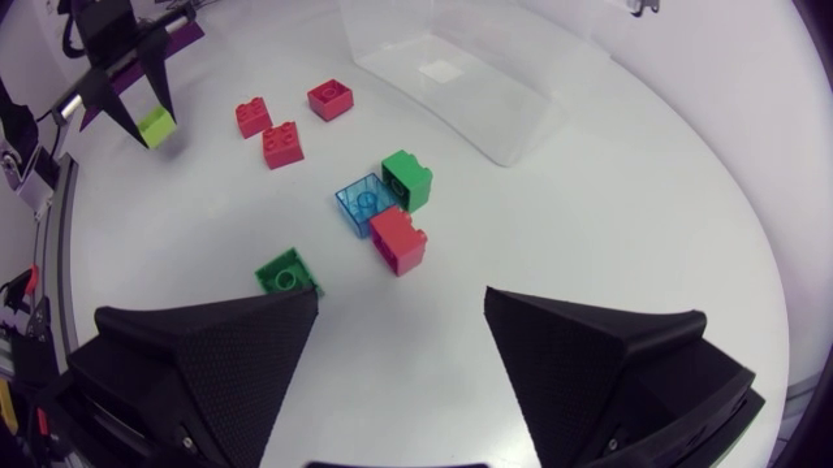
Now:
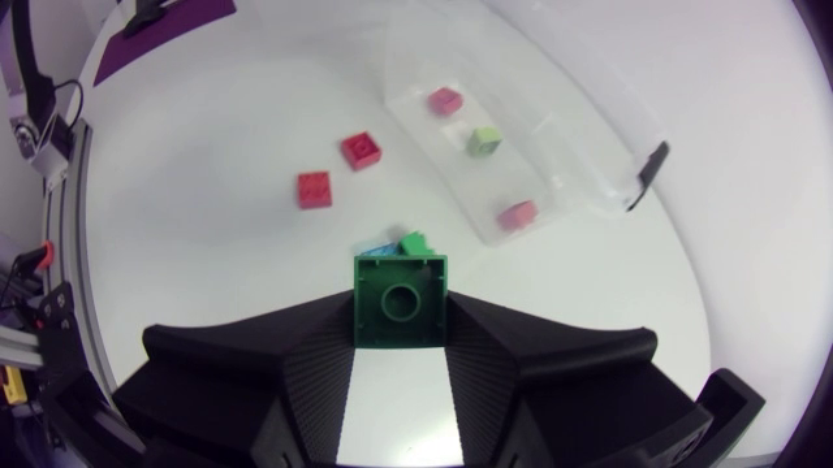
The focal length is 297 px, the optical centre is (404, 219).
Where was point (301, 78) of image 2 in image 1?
[267, 64]
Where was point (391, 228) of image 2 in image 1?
[375, 165]
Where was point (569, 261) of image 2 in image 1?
[603, 175]
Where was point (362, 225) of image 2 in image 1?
[341, 169]
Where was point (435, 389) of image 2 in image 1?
[472, 360]
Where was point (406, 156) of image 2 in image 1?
[384, 99]
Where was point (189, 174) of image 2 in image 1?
[160, 169]
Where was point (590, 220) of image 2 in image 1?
[611, 133]
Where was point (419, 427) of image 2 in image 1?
[459, 420]
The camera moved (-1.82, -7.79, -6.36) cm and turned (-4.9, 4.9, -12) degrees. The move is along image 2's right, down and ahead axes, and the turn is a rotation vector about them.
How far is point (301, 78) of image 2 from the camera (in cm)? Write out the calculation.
Same point in image 1: (267, 64)
Lens distortion: too large to triangulate
Depth by eye ≈ 35.5 cm
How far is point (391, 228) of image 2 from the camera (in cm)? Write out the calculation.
Same point in image 1: (375, 165)
Lens distortion: small
Corrected for the turn = (375, 165) rotated by (4.9, -4.9, 12) degrees = (363, 130)
Disparity in y = 130 - 228 = -98 px
Pixels from centre = 130 - 219 = -89 px
Depth = (focal length * move down - pixels from centre * move ahead) / disparity = (297 * (-7.79) - (-89) * (-6.36)) / (-98) = (-2313.63 - 566.04) / (-98) = -2879.67 / (-98) = 29.4 cm
